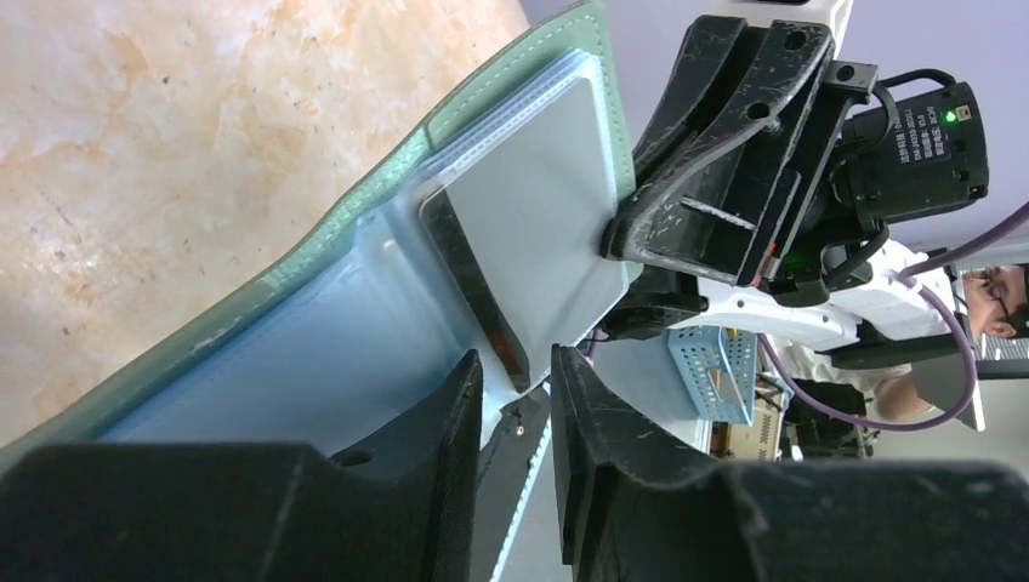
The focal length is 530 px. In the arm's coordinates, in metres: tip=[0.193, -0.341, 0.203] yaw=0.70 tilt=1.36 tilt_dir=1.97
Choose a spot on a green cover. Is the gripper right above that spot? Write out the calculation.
Green cover: pixel (576, 29)
Going straight down, the gripper lands at: (205, 403)
Offset right in the picture ~ -0.035 m (measured parallel to the ground, though from here the point appears right of the landing spot)
Offset up in the picture ~ 0.067 m
Picture right, in the arm's axes = (cos(yaw), sin(yaw)) = (cos(0.70), sin(0.70)) = (0.765, 0.644)
Picture up, in the arm's axes = (-sin(yaw), cos(yaw)) = (-0.644, 0.765)
Move = offset right * picture right + offset up * picture up = -0.035 * (0.765, 0.644) + 0.067 * (-0.644, 0.765) = (-0.070, 0.029) m
Target = tip + move = (0.193, -0.341) + (-0.070, 0.029) = (0.123, -0.312) m
Length of the move = sqrt((-0.070)**2 + 0.029**2) = 0.076 m
Lined up (within 0.02 m)? 0.076 >= 0.02, so no
